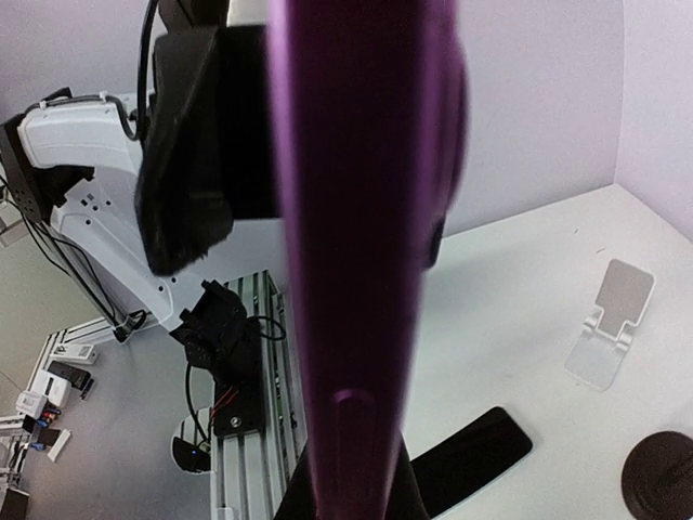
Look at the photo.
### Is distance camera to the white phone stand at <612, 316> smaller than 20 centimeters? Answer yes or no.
No.

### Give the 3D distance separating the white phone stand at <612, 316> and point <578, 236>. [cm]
About 23.8 centimeters.

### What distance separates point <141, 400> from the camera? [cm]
About 50.6 centimeters.

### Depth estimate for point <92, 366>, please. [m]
About 0.587 meters.

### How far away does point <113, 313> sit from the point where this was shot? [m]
About 0.609 meters.

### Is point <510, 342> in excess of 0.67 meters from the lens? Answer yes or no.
No.

